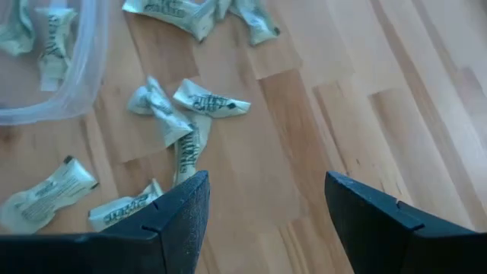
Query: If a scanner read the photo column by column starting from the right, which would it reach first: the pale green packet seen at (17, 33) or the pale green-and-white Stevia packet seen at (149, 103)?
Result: the pale green-and-white Stevia packet
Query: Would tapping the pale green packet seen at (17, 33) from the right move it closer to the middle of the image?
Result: no
